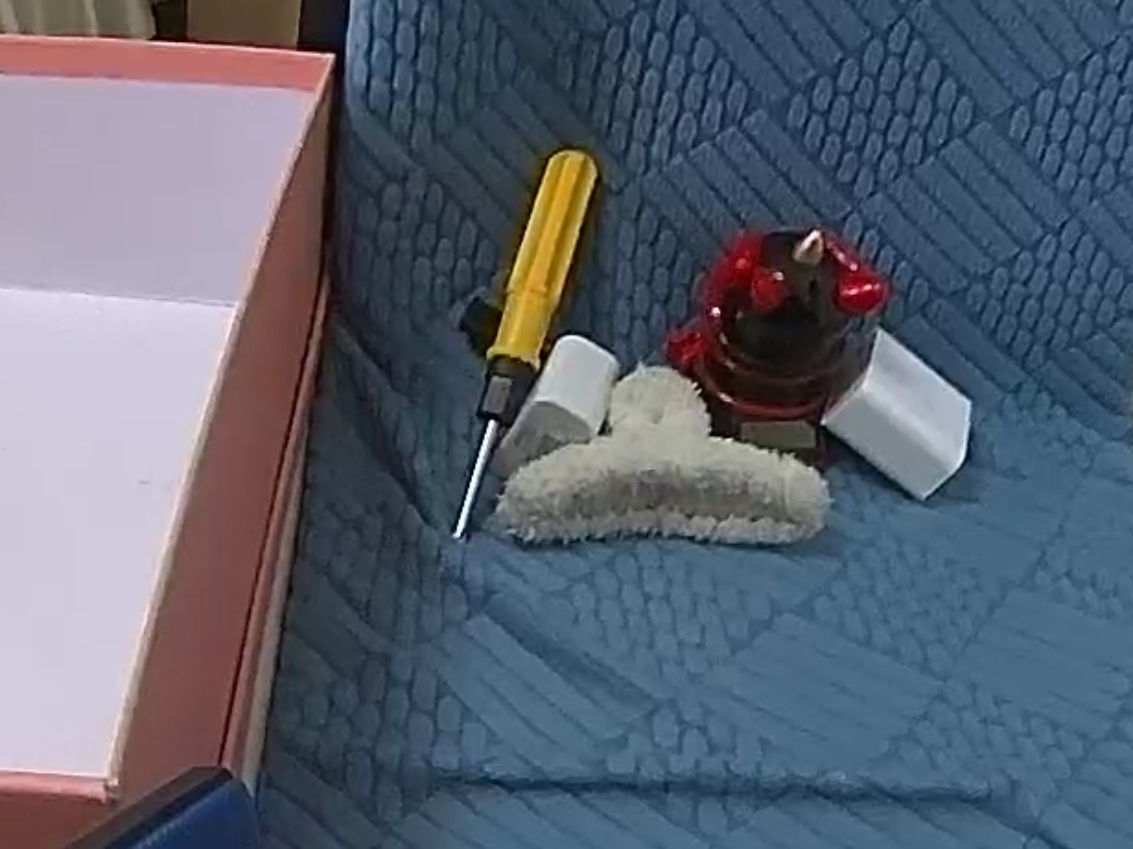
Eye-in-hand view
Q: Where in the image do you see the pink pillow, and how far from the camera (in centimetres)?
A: pink pillow not found
Q: Where in the image can you see a yellow screwdriver?
A: (x=537, y=284)
Q: Depth estimate for the small white adapter near (x=568, y=395), please. Use centimetres.
A: 50.7
